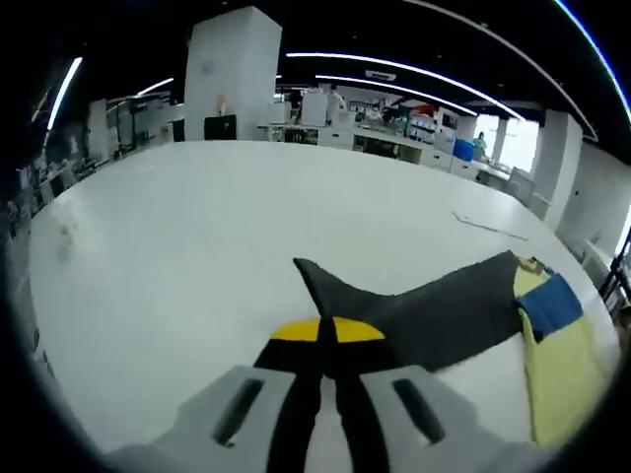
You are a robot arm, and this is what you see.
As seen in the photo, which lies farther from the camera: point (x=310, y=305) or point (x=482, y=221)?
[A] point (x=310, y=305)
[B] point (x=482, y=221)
B
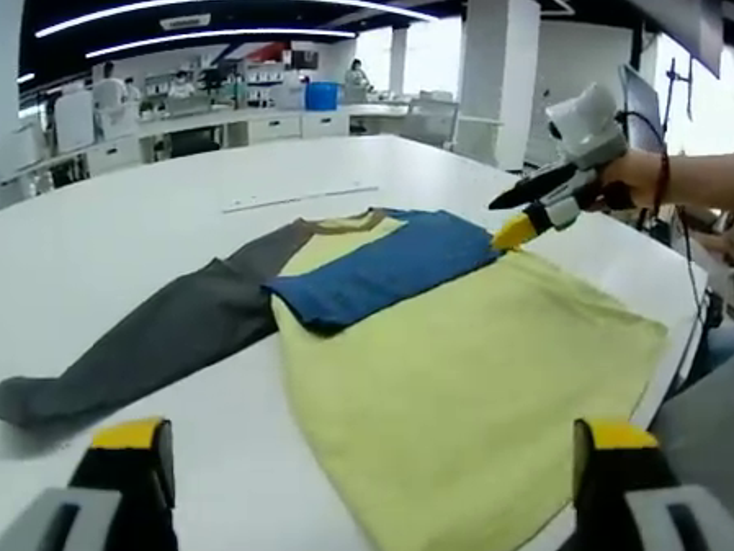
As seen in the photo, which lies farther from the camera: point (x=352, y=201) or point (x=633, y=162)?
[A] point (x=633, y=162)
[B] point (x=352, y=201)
B
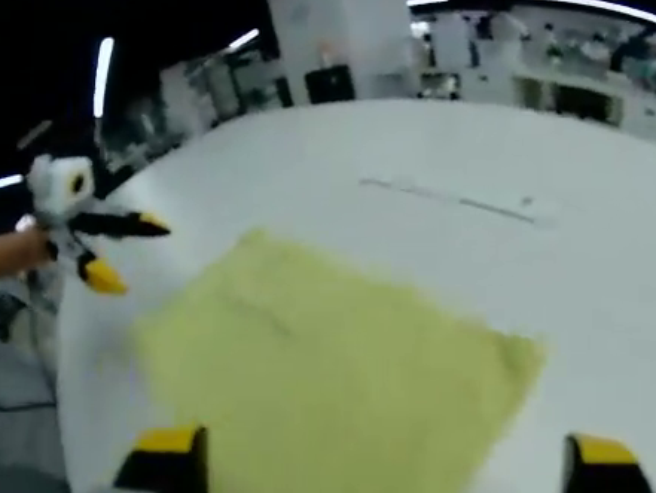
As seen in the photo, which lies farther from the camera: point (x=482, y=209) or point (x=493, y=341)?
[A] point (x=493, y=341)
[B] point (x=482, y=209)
B
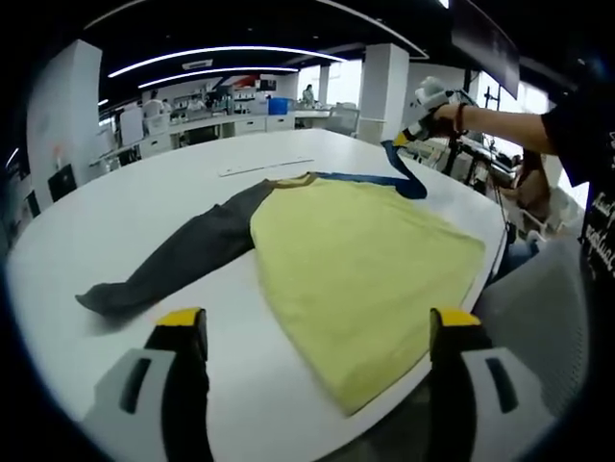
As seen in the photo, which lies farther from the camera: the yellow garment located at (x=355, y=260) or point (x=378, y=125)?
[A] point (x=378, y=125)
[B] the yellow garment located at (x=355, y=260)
A
